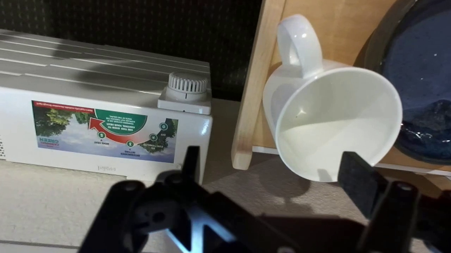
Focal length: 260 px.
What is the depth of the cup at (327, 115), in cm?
23.7
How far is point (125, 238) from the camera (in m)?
0.08
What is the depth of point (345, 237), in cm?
8.6
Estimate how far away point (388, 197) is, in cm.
10.2
